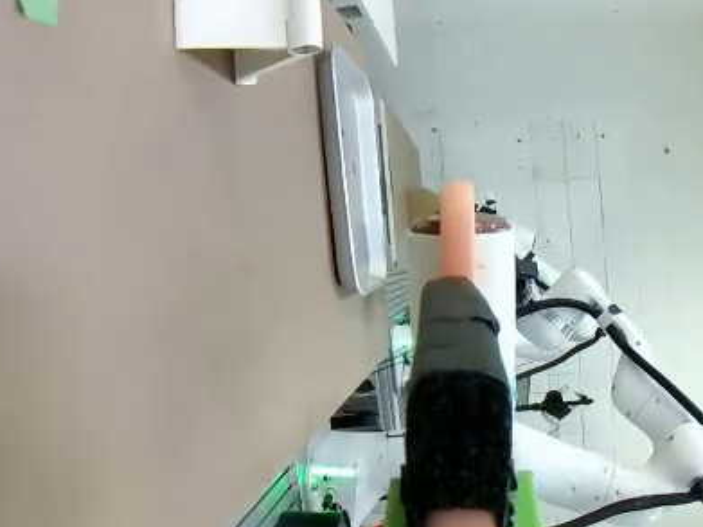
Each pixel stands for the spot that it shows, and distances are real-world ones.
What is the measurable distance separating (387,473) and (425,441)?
103.5 centimetres

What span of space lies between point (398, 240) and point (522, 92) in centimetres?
231.8

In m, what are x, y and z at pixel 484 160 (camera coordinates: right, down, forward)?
(0.883, -0.707, 4.302)

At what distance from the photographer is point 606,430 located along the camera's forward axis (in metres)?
4.079

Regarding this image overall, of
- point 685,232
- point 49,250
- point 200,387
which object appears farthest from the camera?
point 685,232

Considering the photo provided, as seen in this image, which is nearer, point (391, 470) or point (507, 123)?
point (391, 470)

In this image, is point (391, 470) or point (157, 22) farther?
point (391, 470)

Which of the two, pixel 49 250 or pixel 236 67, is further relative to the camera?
pixel 236 67

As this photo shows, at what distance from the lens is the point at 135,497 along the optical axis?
33.9 cm

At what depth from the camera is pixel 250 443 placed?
52.3cm

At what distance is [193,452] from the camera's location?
1.375 feet

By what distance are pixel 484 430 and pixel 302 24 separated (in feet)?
1.396

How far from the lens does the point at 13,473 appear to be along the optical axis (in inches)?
9.70

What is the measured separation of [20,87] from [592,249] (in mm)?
4201

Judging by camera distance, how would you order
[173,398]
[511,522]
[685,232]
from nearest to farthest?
[511,522] < [173,398] < [685,232]

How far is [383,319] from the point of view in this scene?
1.203 metres

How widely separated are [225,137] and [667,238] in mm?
4064

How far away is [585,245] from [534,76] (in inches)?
47.99

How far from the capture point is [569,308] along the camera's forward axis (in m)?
1.207

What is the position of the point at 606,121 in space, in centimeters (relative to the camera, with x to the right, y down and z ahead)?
(169.1, -100.2, 410.0)

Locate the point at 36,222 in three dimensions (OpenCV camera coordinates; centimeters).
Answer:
(-15.1, -2.3, 28.8)

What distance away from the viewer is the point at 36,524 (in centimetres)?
25.4

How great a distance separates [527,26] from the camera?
4250mm
